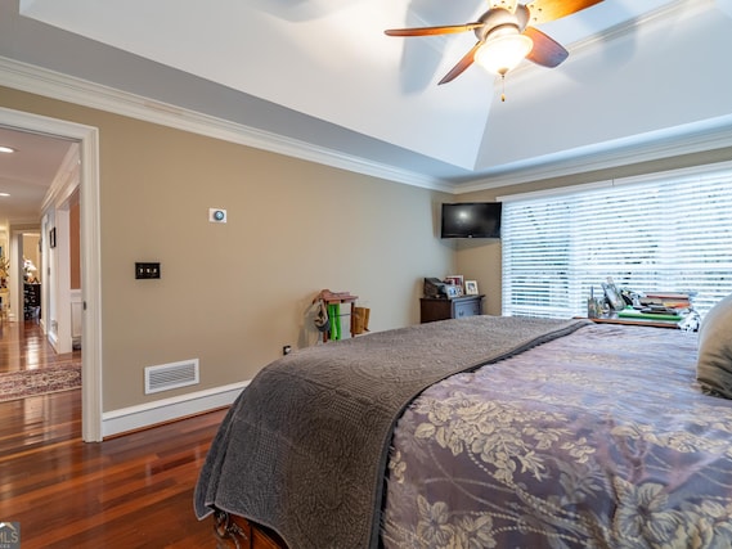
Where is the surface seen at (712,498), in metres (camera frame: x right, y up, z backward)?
(0.57, -0.37, -0.64)

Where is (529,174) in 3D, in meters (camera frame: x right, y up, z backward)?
(1.99, 1.23, -4.58)

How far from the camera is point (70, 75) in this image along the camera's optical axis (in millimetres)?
2244

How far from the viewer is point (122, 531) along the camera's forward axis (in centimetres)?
157

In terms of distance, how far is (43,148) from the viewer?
3469mm

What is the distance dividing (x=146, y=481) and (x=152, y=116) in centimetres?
243

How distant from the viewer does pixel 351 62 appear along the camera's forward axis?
2.70 metres

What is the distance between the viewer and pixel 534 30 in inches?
81.3

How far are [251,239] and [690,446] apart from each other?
303 centimetres

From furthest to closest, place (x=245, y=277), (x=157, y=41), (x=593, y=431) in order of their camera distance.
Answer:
(x=245, y=277) > (x=157, y=41) > (x=593, y=431)

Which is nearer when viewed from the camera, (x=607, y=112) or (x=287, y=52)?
(x=287, y=52)

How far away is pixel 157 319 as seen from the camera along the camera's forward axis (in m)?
2.68

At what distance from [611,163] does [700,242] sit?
111cm

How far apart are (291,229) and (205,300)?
3.37 feet

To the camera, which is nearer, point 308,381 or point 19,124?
point 308,381

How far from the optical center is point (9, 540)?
1.50m

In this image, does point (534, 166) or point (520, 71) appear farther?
point (534, 166)

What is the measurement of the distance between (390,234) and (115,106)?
9.56 feet

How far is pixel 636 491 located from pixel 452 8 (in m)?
3.00

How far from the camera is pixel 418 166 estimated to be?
431 centimetres

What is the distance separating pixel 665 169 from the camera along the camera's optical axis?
148 inches

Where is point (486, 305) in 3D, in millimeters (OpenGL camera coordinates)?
(1644, -423, -5092)

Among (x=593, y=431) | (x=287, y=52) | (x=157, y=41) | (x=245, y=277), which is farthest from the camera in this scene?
(x=245, y=277)
